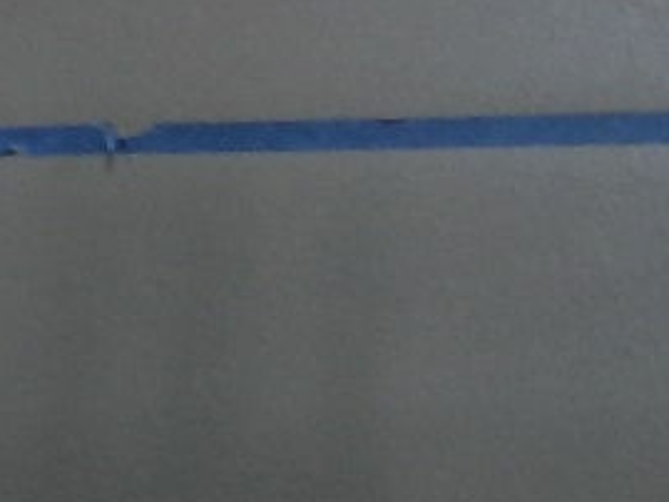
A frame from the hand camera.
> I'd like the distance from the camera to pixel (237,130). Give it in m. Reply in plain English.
From the viewpoint of this photo, pixel (237,130) is 0.317 m away.
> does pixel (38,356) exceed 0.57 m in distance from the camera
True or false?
false
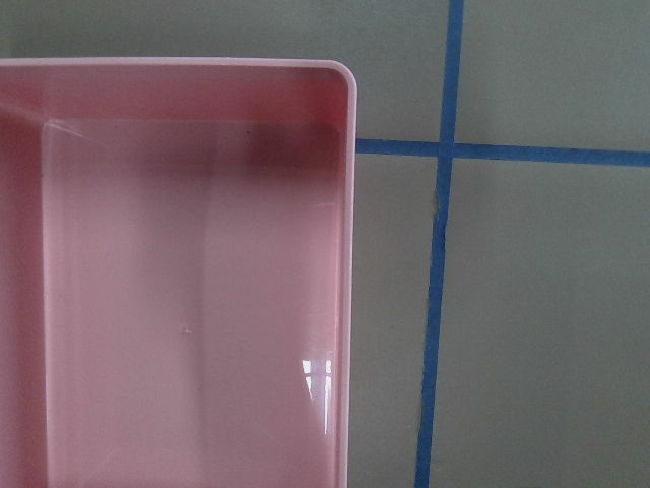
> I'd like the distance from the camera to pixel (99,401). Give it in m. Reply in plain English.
From the viewpoint of this photo, pixel (99,401) is 0.359 m away.
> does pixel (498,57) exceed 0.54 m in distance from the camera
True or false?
false
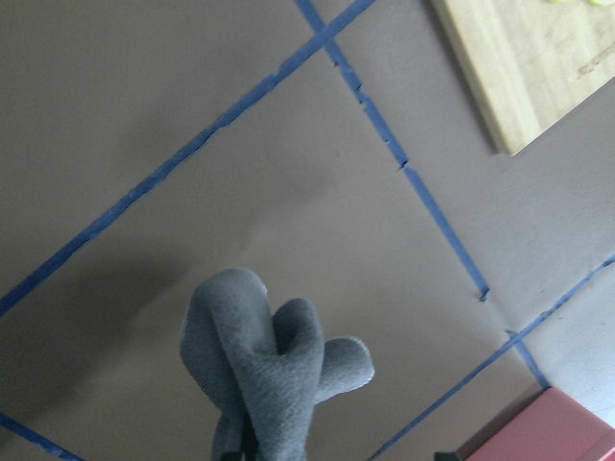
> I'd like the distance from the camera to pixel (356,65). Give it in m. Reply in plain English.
From the viewpoint of this photo, pixel (356,65) is 0.345 m away.
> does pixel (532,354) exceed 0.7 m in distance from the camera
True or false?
false
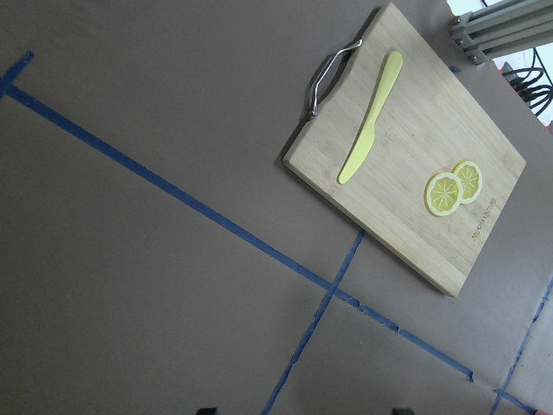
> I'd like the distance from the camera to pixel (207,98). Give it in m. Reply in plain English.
From the viewpoint of this photo, pixel (207,98) is 0.415 m away.
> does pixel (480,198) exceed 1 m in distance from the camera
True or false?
false
